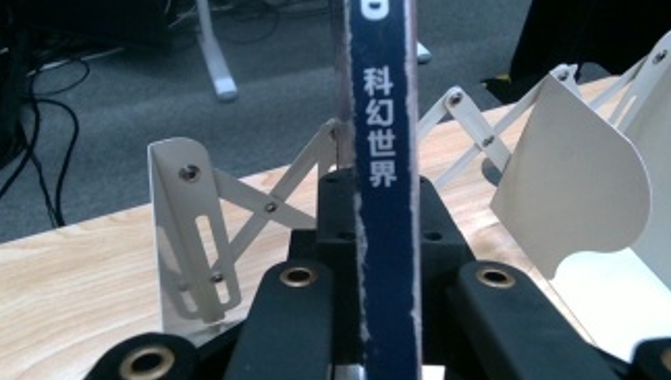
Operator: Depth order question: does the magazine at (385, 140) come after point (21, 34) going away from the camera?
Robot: No.
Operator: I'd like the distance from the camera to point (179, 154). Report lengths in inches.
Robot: It's roughly 7.9 inches from the lens.
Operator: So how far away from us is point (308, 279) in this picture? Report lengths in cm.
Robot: 7.3 centimetres or so.
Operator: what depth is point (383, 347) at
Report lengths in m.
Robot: Around 0.062 metres.
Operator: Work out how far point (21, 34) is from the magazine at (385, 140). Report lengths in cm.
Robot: It's about 195.4 centimetres.
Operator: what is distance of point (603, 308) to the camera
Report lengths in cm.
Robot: Looks like 33.9 centimetres.
